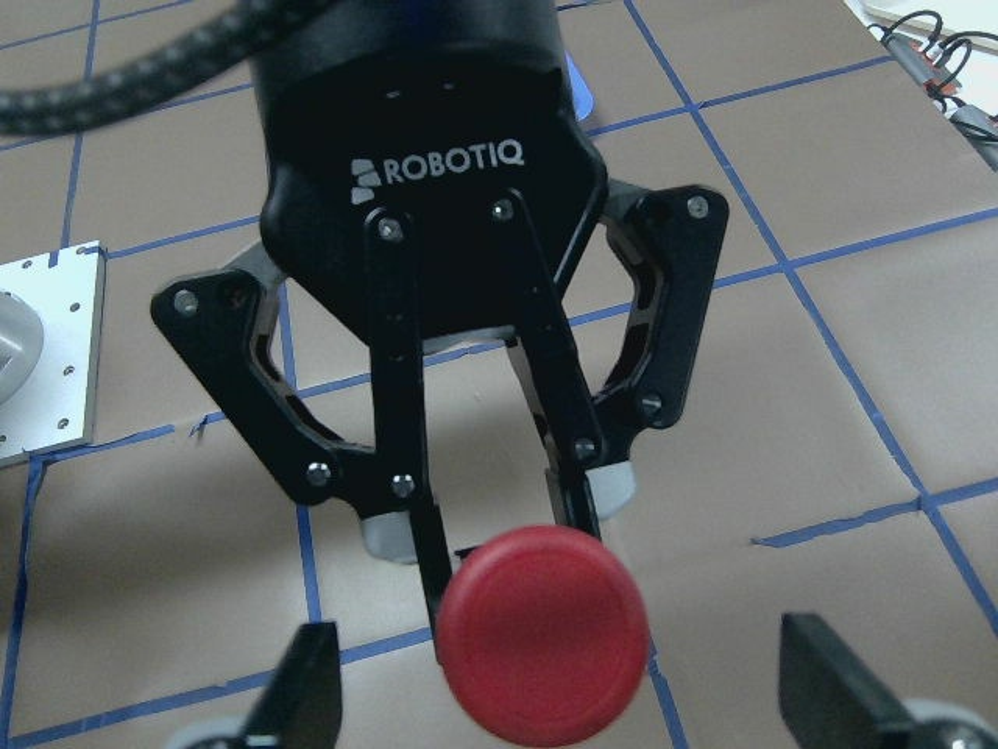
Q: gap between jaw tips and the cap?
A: I estimate 3.2 cm.
